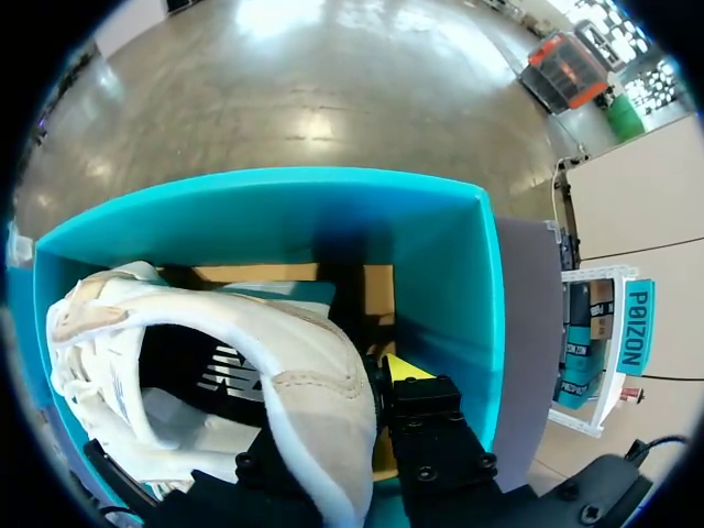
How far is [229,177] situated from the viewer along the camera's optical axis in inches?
2.84

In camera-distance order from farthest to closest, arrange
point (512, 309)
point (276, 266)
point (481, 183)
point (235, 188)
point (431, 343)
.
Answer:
point (481, 183)
point (512, 309)
point (276, 266)
point (431, 343)
point (235, 188)

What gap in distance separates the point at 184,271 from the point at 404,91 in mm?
1663

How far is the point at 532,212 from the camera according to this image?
135.4 cm

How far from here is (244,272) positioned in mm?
194

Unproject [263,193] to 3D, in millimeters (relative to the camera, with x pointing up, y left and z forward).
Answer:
(30, 40, 80)

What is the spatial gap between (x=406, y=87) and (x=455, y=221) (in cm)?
170.2

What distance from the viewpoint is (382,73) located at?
1211mm

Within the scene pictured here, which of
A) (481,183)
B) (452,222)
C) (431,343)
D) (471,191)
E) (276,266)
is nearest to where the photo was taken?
(471,191)

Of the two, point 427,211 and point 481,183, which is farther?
point 481,183

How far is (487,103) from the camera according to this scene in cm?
141.3

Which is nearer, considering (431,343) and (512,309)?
(431,343)

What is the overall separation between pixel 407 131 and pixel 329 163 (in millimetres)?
528

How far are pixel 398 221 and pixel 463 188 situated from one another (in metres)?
0.039

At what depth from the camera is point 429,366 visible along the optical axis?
0.153 meters

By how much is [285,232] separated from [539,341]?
14.45 inches

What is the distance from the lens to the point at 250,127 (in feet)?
3.214

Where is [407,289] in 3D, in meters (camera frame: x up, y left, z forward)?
(-0.016, -0.033, 0.192)

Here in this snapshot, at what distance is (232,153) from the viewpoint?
0.947m

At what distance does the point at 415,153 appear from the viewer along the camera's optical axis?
116.9 cm

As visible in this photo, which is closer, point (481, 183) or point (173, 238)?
point (173, 238)

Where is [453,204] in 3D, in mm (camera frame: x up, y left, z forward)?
(31, -40, 98)

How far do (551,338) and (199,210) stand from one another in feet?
1.473
